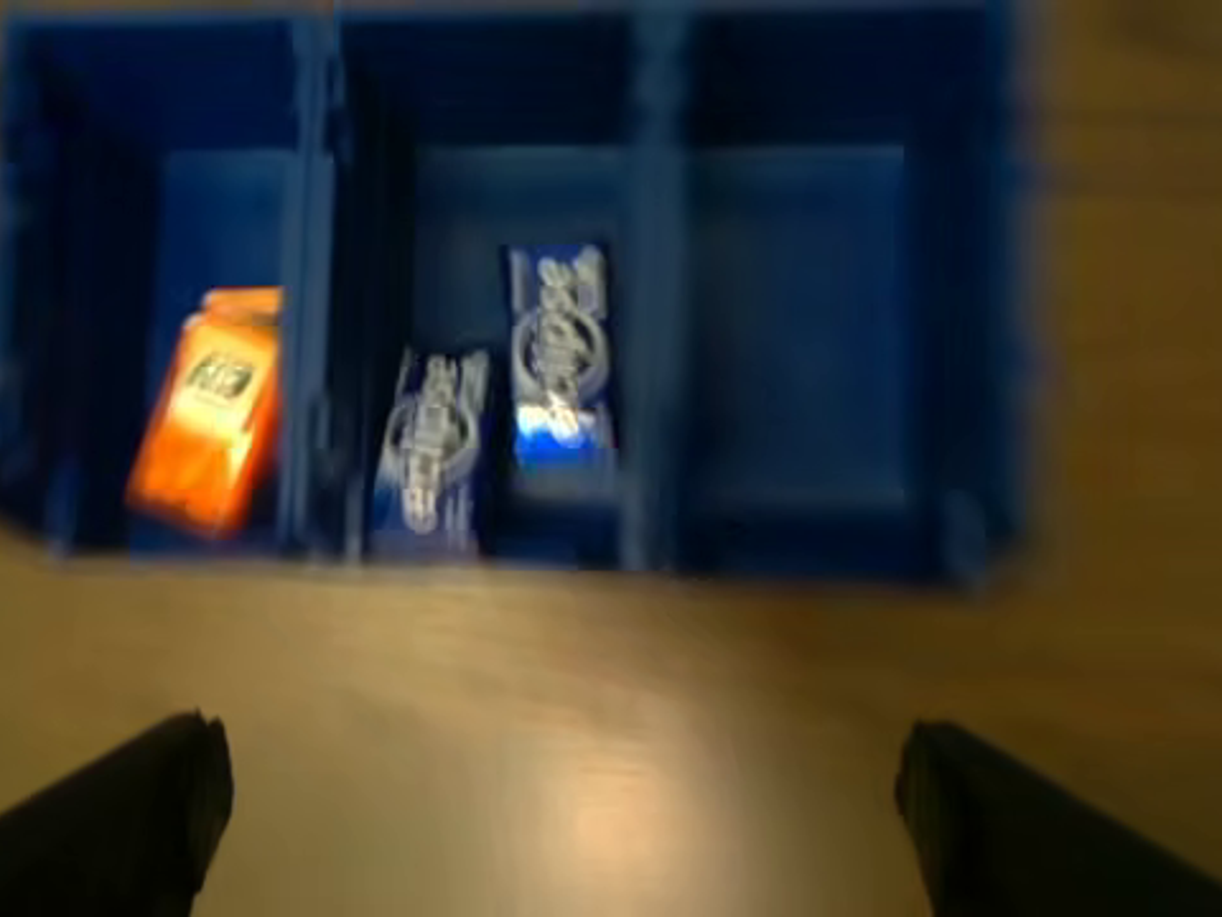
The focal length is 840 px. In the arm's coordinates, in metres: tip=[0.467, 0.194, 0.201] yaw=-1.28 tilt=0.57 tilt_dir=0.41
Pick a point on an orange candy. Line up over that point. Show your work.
Orange candy: at (202, 469)
Where the gripper would land: (620, 591)
Gap right in the picture ≈ -0.135 m
Gap up in the picture ≈ 0.038 m
Picture right, in the arm's axes = (cos(yaw), sin(yaw)) = (cos(-1.28), sin(-1.28)) = (0.287, -0.958)
Picture up, in the arm's axes = (-sin(yaw), cos(yaw)) = (0.958, 0.287)
Move = gap right × picture right + gap up × picture up = -0.135 × (0.287, -0.958) + 0.038 × (0.958, 0.287) = (-0.002, 0.140) m
Goal = tip + move = (0.467, 0.194) + (-0.002, 0.140) = (0.465, 0.334) m
Length of the move = √((-0.002)² + 0.140²) = 0.140 m
Lined up already (within 0.02 m)? 0.140 ≥ 0.02, so no
